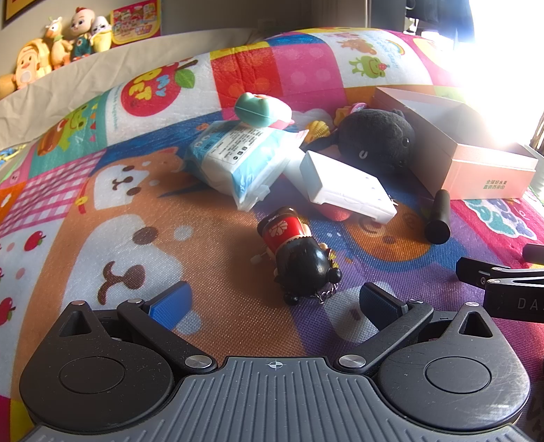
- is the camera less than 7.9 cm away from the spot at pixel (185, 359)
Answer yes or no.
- yes
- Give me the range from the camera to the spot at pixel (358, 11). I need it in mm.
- Estimated at 554 mm.
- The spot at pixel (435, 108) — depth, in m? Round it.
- About 0.35 m from the camera.
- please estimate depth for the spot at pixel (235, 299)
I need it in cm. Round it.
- Its depth is about 15 cm.
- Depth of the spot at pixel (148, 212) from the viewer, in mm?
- It's roughly 216 mm from the lens.
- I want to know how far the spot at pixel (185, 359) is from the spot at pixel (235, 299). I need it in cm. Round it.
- Looks like 9 cm.
